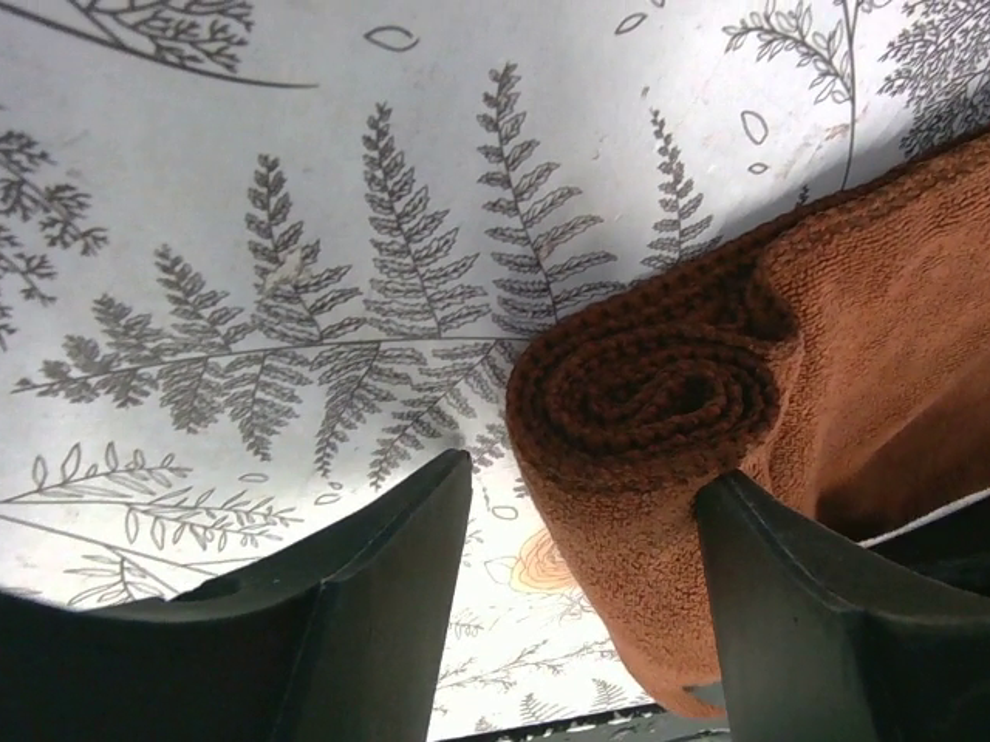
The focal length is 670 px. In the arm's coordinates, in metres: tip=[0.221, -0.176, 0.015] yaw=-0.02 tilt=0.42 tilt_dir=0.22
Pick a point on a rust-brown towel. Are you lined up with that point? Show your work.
Rust-brown towel: at (846, 359)
Spot straight below the gripper: (580, 464)
Gap right in the image ≈ 0.071 m
Gap up in the image ≈ 0.007 m
Image right, in the arm's axes = (cos(yaw), sin(yaw)) = (cos(-0.02), sin(-0.02)) = (1.000, -0.020)
Image up, in the arm's axes = (-sin(yaw), cos(yaw)) = (0.020, 1.000)
Move = gap right · image right + gap up · image up = 0.071 · (1.000, -0.020) + 0.007 · (0.020, 1.000) = (0.071, 0.006) m
New position = tip + move = (0.221, -0.176) + (0.071, 0.006) = (0.292, -0.170) m
Distance to move = √(0.071² + 0.006²) = 0.071 m
Lined up (within 0.02 m)? 0.071 ≥ 0.02, so no
